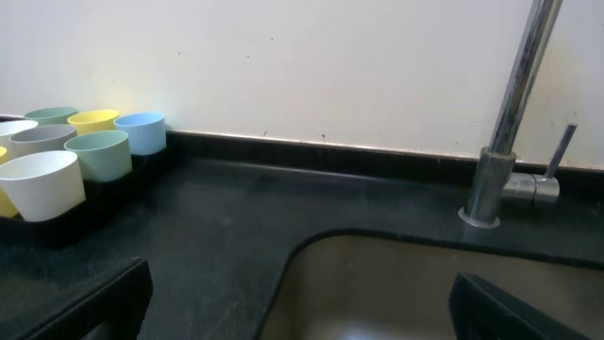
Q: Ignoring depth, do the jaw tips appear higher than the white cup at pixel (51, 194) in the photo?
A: No.
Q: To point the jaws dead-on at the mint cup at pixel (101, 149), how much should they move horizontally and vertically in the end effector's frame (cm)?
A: The gripper should go 26.0 cm left and 8.3 cm down.
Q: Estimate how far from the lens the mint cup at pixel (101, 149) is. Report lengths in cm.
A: About 39.2 cm from the camera.
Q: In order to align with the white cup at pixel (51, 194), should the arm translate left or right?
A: Confirmed: left.
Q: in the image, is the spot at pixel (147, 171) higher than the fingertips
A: Yes.
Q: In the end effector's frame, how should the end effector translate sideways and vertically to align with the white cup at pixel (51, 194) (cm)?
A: It's 27.9 cm left and 10.4 cm down.
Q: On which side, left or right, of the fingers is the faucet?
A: I'd say right.
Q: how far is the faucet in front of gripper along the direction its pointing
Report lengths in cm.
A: It's 24.1 cm.
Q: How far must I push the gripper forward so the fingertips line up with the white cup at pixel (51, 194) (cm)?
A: 21.2 cm forward.
